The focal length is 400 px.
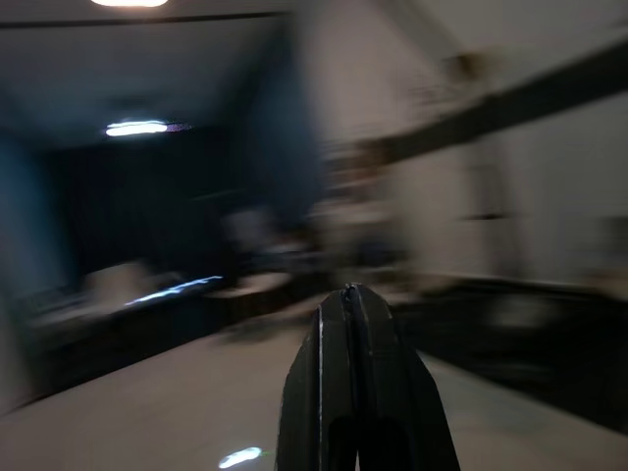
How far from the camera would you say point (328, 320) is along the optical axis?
9.2 cm

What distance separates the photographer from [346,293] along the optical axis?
10.4cm

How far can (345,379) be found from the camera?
0.250 feet

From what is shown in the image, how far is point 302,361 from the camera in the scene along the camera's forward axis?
8.3 cm

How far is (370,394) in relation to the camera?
0.074 meters

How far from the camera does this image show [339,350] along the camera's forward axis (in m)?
0.083
